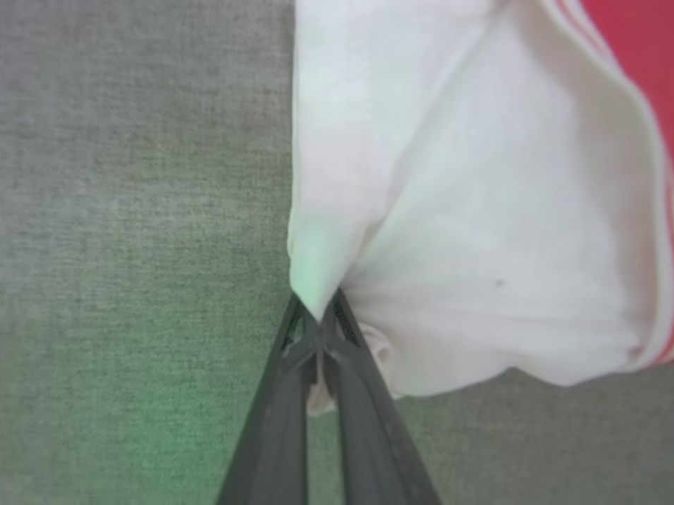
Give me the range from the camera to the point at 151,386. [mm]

94 millimetres.

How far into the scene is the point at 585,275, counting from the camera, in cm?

10.1 centimetres.

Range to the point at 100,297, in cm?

8.9 centimetres.

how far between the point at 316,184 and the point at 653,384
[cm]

12.6 centimetres.

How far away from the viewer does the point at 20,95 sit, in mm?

80 millimetres.

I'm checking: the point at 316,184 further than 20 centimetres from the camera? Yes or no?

No.

